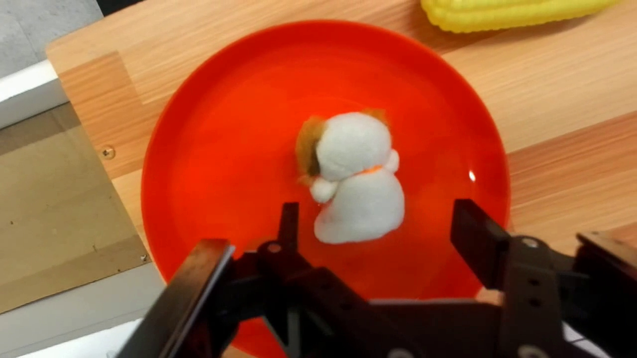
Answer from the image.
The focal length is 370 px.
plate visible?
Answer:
Yes.
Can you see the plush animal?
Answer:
Yes.
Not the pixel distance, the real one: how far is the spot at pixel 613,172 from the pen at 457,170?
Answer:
The camera can't see the pen from here.
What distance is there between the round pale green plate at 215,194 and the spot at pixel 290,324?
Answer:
I don't see the round pale green plate anywhere in the frame.
